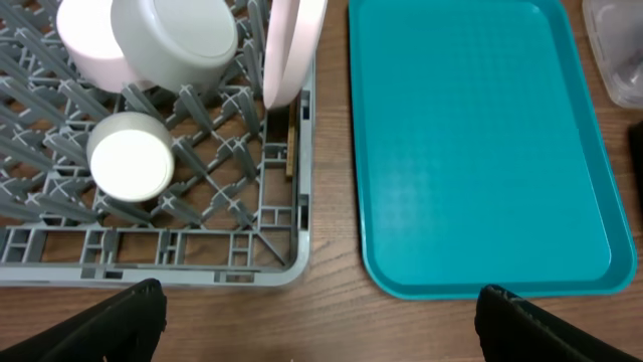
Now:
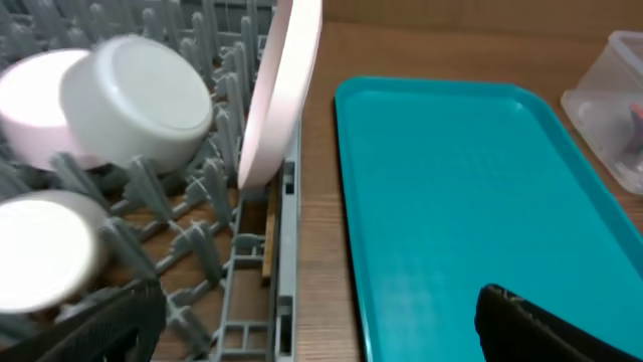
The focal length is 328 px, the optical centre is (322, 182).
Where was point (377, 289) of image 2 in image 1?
[374, 184]
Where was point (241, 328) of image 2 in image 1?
[273, 211]
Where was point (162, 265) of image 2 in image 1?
[211, 166]
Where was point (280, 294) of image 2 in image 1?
[300, 192]
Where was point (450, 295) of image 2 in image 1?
[431, 190]
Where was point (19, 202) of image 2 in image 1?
[120, 131]
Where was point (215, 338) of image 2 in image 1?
[255, 216]
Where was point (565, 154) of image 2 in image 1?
[565, 65]
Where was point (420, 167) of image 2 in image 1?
[423, 79]
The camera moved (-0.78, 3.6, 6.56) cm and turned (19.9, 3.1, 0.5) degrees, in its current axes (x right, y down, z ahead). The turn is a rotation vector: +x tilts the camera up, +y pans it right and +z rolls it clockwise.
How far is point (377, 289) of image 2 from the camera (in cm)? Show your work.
Same point in image 1: (374, 184)
Lens distortion: small
With the camera's turn undone = (374, 184) rotated by (-19.9, -3.1, -0.5) degrees = (359, 302)
Parallax in x = 359 - 377 = -18 px
Pixels from centre = 359 - 322 = 37 px
Depth = (focal length * move right - pixels from centre * move ahead) / parallax = (328 * (-0.78) - 37 * 6.56) / (-18) = (-255.84 - 242.72) / (-18) = -498.56 / (-18) = 27.7 cm
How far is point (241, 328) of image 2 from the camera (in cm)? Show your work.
Same point in image 1: (273, 211)
Lens distortion: small
With the camera's turn undone = (273, 211) rotated by (-19.9, -3.1, -0.5) degrees = (249, 336)
Parallax in x = 249 - 241 = 8 px, too small to triangulate
Depth: about 24.3 cm
